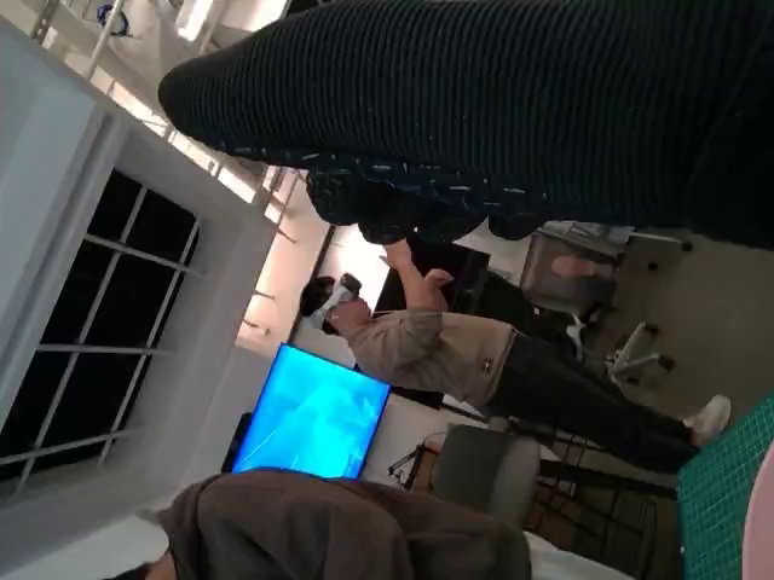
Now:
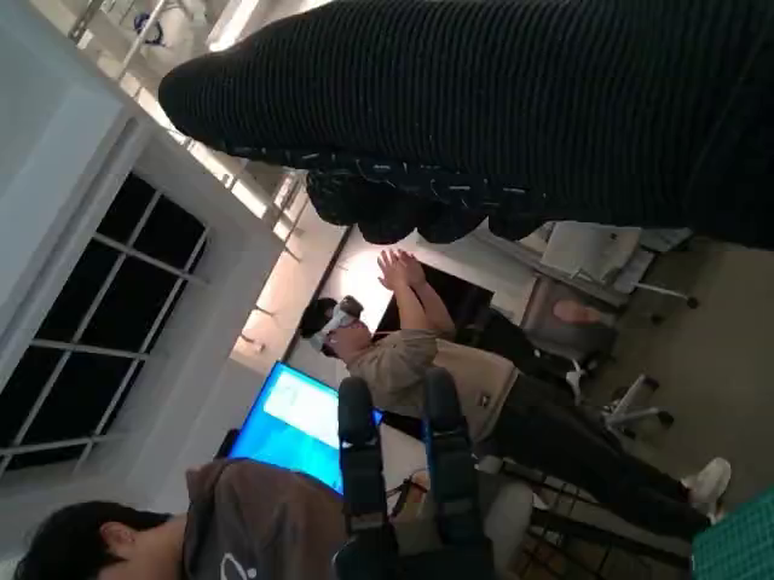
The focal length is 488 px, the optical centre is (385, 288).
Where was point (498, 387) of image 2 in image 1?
[499, 350]
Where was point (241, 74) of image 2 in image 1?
on the gripper
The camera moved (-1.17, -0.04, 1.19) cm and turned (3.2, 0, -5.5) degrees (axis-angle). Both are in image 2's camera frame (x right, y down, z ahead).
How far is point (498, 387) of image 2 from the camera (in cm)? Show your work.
Match in image 1: (499, 350)
Lens distortion: small
With the camera's turn undone = (499, 350) rotated by (-3.2, 0, 5.5) degrees = (492, 389)
Shift in x = 492 − 498 = -6 px, too small to triangulate
Depth ≈ 127.9 cm
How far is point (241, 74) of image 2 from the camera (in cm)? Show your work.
Match in image 1: it moves with the camera, so can't triangulate
Depth ≈ 9.4 cm
